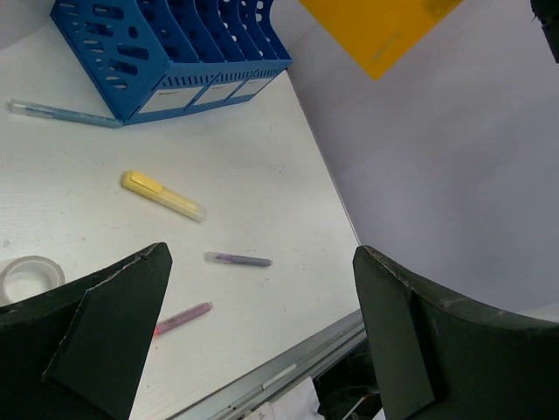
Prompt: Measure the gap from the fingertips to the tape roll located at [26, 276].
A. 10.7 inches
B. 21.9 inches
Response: A

